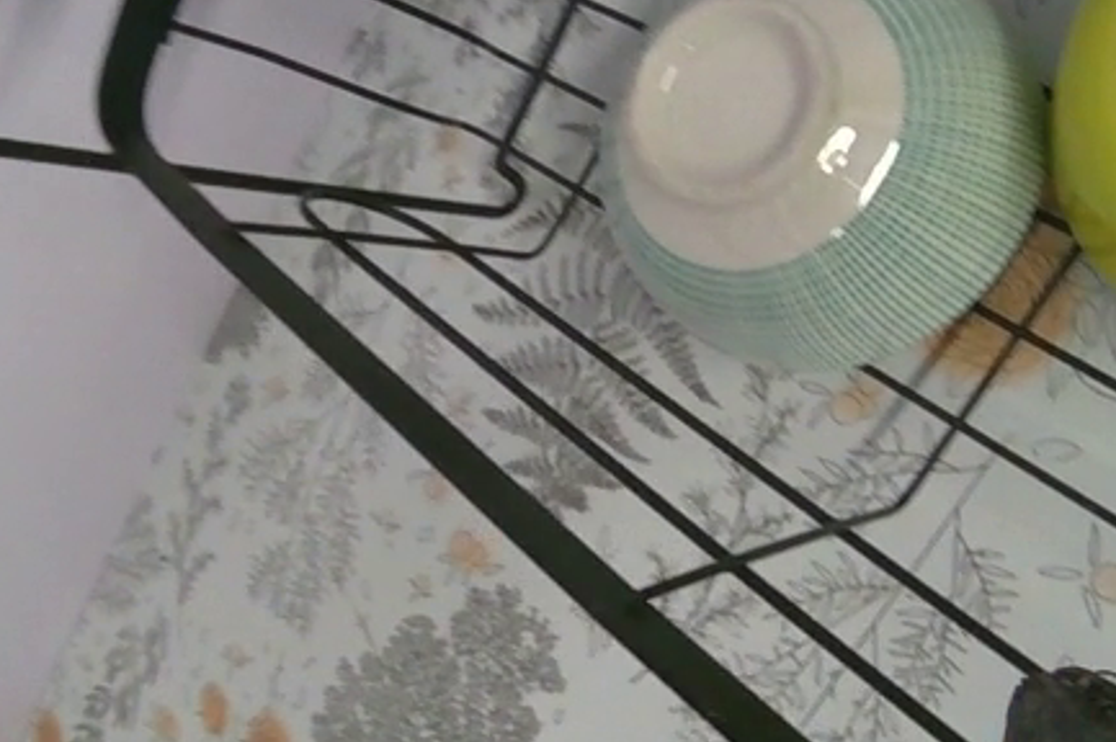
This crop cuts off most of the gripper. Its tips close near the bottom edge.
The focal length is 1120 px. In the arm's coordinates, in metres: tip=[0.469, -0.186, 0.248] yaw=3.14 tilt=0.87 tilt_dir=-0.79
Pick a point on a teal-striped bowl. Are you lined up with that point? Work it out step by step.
Teal-striped bowl: at (815, 155)
Where the gripper would land if lowered straight down: (1097, 563)
Gap right in the picture ≈ -0.031 m
Gap up in the picture ≈ 0.091 m
Picture right, in the arm's axes = (cos(yaw), sin(yaw)) = (cos(3.14), sin(3.14)) = (-1.000, 0.002)
Picture up, in the arm's axes = (-sin(yaw), cos(yaw)) = (-0.002, -1.000)
Move = gap right · picture right + gap up · picture up = -0.031 · (-1.000, 0.002) + 0.091 · (-0.002, -1.000) = (0.031, -0.091) m
New position = tip + move = (0.469, -0.186) + (0.031, -0.091) = (0.500, -0.277) m
Length of the move = √(0.031² + (-0.091)²) = 0.096 m
Lined up (within 0.02 m)? 0.096 ≥ 0.02, so no
